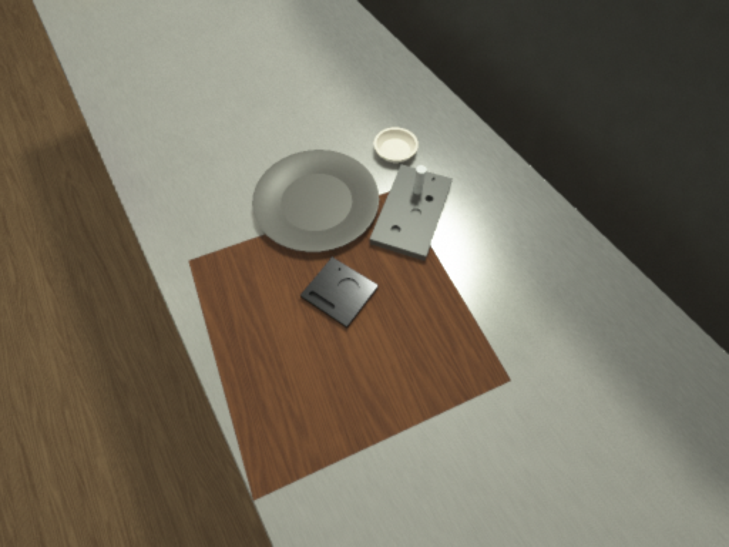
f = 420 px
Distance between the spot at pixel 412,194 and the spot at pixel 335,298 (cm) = 21.8
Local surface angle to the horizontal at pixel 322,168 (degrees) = 16
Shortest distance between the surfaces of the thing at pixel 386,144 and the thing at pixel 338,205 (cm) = 3.6
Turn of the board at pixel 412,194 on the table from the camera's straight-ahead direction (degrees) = 19
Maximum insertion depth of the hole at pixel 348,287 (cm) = 0.4
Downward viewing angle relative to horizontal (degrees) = 62
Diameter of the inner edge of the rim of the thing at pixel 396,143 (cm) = 6.8
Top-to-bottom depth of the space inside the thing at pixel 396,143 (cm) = 1.5
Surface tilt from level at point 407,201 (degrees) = 1
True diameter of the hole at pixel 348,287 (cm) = 3.2
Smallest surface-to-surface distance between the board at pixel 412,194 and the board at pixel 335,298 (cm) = 5.6
